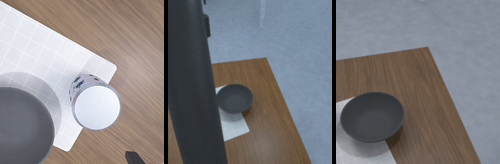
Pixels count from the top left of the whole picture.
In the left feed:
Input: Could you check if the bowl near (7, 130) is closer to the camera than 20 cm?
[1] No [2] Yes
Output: 1
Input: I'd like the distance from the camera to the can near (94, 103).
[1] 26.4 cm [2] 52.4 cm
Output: 1
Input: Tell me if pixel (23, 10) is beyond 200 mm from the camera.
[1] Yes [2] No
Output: 1
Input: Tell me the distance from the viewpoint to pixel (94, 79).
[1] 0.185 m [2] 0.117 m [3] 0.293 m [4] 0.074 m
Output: 3
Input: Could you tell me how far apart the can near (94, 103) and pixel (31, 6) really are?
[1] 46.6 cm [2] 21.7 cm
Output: 2
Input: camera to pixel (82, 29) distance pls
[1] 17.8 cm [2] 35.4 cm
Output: 2
